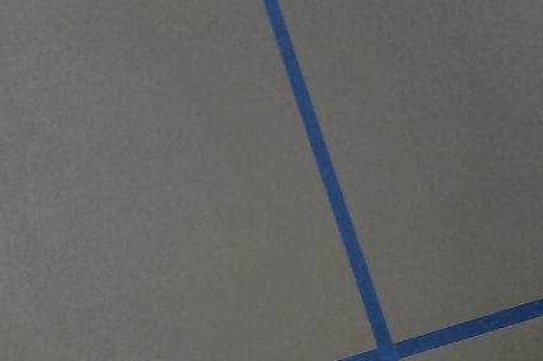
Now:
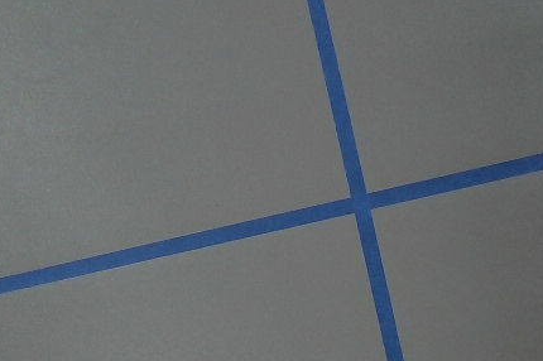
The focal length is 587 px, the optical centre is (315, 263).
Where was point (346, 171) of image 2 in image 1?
[371, 322]
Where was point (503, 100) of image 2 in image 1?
[516, 244]
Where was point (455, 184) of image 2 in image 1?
[480, 329]
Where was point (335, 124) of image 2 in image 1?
[356, 278]
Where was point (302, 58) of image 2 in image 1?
[319, 219]
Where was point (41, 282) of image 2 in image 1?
out of view
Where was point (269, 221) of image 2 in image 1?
out of view
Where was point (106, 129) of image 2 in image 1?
[136, 298]
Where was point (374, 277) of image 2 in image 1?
out of view
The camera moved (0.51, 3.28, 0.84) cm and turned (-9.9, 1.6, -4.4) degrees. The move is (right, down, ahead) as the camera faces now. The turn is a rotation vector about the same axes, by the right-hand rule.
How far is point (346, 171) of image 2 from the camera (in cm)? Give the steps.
Match in image 1: (371, 322)
Lens distortion: small
Without the rotation = (371, 322) rotated by (9.9, -1.6, 4.4) degrees = (354, 224)
Shift in y = 224 − 171 = 53 px
Pixels from centre = 224 − 263 = -39 px
Depth = (focal length × move down − pixels from centre × move ahead) ÷ shift = (587 × 3.28 − (-39) × 0.84) ÷ 53 = (1925.36 − (-32.76)) ÷ 53 = 1958.12 ÷ 53 = 36.9 cm
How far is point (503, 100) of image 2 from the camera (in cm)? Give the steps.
Match in image 1: (516, 244)
Lens distortion: small
Without the rotation = (516, 244) rotated by (9.9, -1.6, 4.4) degrees = (506, 157)
Shift in y = 157 − 100 = 57 px
Pixels from centre = 157 − 263 = -106 px
Depth = (focal length × move down − pixels from centre × move ahead) ÷ shift = (587 × 3.28 − (-106) × 0.84) ÷ 57 = (1925.36 − (-89.04)) ÷ 57 = 2014.4 ÷ 57 = 35.3 cm
